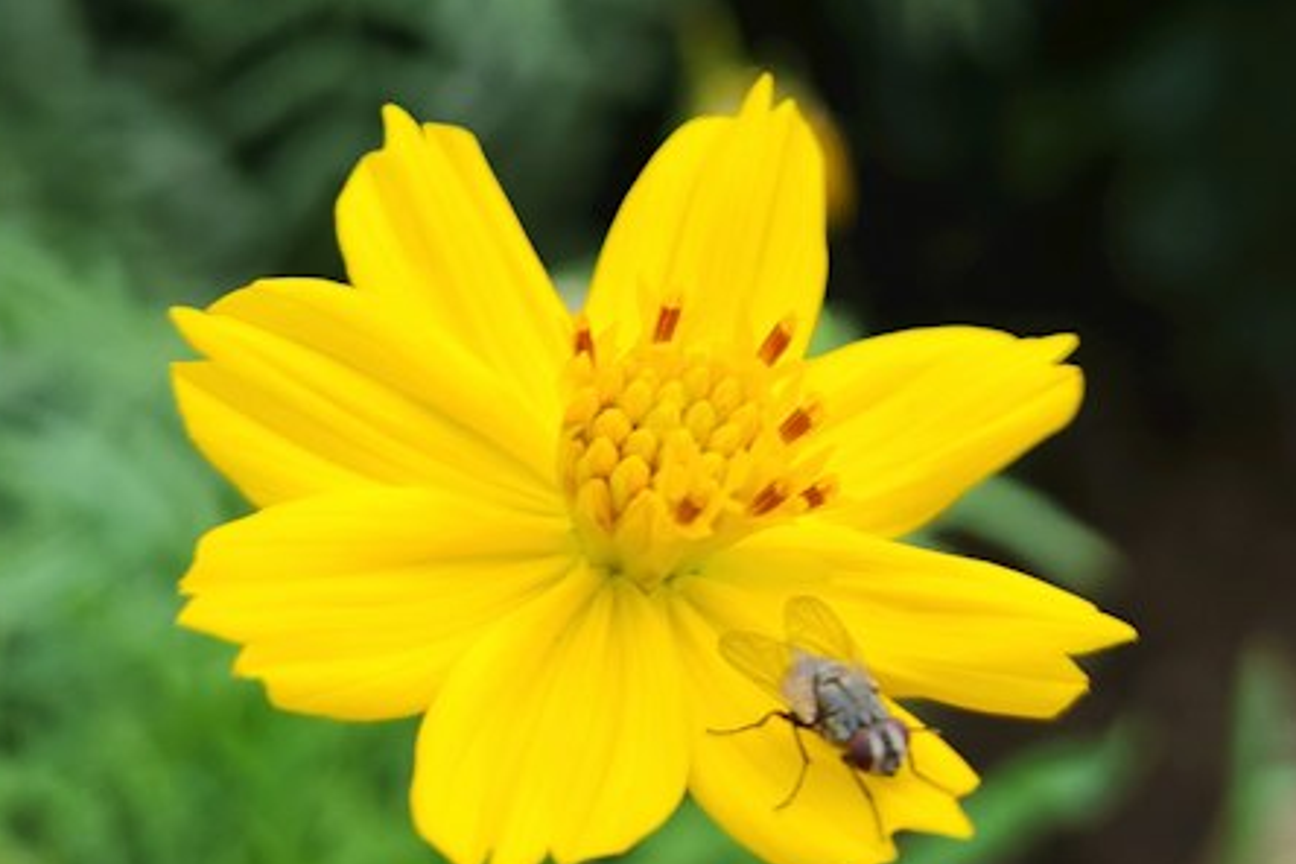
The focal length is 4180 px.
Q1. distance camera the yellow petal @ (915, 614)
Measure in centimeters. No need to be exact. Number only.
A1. 21

